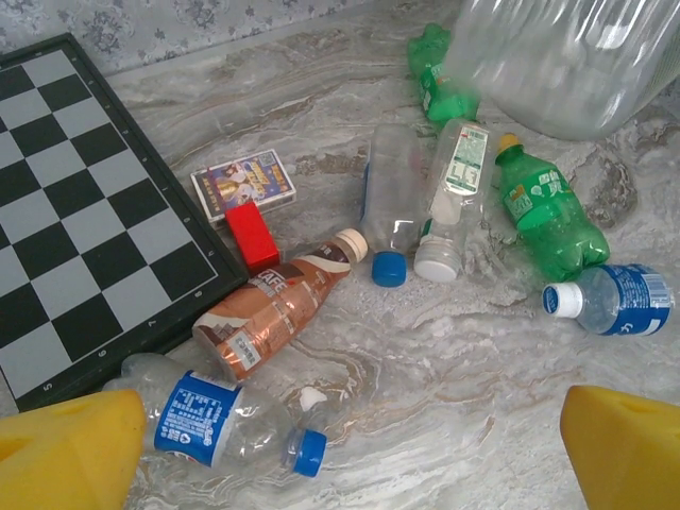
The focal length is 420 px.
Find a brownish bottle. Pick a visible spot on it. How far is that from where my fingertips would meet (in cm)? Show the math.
Where the fingertips would meet: pixel (351, 412), depth ≈ 9.3 cm
Brownish bottle: pixel (251, 324), depth ≈ 30.4 cm
Ahead = object depth - fingertip depth = 30.4 - 9.3 = 21.1 cm
Right of the fingertips ≈ -7.0 cm
Down from the fingertips ≈ 1.5 cm
Straight-line distance = √(ahead² + right² + down²) = √(21.1² + (-7.0)² + 1.5²) = 22.3 cm
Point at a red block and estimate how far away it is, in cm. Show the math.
Pixel: (256, 243)
Edge pixels: (237, 244), (268, 230)
Size in pixels = √((268 - 237)² + (244 - 230)²) = 34 px
True size ≈ 3.0 cm
Depth = focal length × true size / size in pixels = 420 × 3.0 / 34 = 37.1 cm
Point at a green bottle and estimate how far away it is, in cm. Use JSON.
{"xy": [565, 243], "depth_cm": 37.8}
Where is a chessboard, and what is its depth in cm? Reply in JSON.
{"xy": [112, 260], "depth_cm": 33.6}
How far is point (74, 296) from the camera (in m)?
0.321
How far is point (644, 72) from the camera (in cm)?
40.6
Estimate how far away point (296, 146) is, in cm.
45.8
